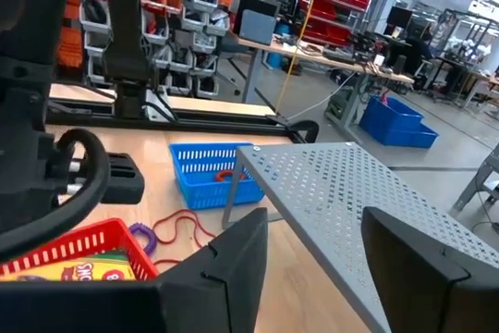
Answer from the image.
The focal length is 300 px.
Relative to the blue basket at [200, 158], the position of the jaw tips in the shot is lower.
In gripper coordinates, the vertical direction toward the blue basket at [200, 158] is down.
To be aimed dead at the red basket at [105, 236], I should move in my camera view down.
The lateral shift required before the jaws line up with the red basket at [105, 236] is 20.4 centimetres left.
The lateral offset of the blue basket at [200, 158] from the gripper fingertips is 15.7 centimetres left.
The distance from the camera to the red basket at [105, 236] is 31.9 centimetres.
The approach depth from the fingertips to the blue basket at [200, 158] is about 39.2 centimetres.
